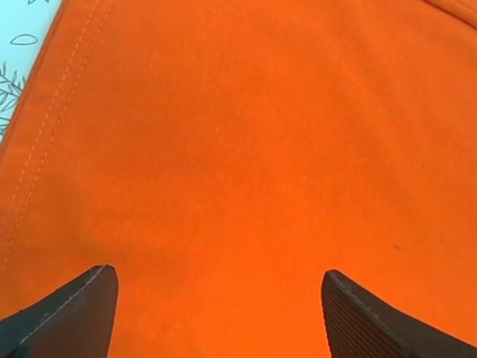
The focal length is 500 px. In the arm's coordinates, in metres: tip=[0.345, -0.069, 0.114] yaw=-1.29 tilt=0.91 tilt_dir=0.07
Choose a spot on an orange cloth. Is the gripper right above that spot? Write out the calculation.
Orange cloth: pixel (276, 96)
Where the gripper would land: (166, 257)
Error right in the image ≈ 0.054 m
Error up in the image ≈ 0.079 m
Image right, in the arm's axes = (cos(yaw), sin(yaw)) = (cos(-1.29), sin(-1.29)) = (0.277, -0.961)
Image up, in the arm's axes = (-sin(yaw), cos(yaw)) = (0.961, 0.277)
Move = error right * image right + error up * image up = 0.054 * (0.277, -0.961) + 0.079 * (0.961, 0.277) = (0.091, -0.030) m
Target = tip + move = (0.345, -0.069) + (0.091, -0.030) = (0.436, -0.099) m
Distance to move = sqrt(0.091^2 + (-0.030)^2) = 0.096 m
Lined up (within 0.02 m)? 0.096 >= 0.02, so no
